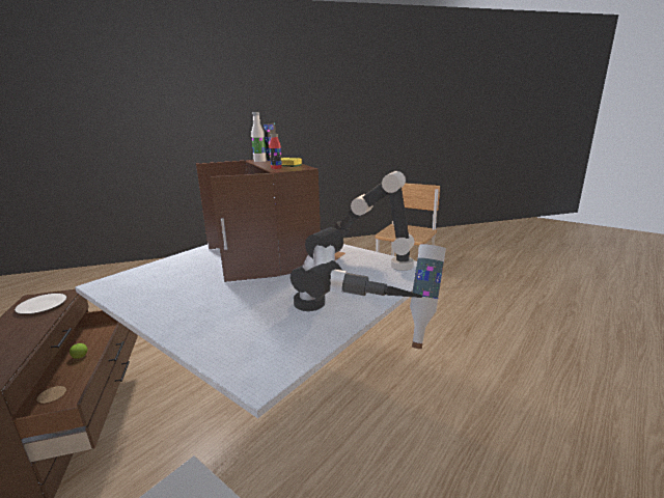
Distance of the surface at (x=155, y=365) from the lens? Roughly 237 centimeters
I want to know how far the bottle near (x=257, y=139) is from the camera. Roughly 183 centimeters
Which one is closer up, the surface at (x=7, y=369) or the surface at (x=135, y=449)? The surface at (x=7, y=369)
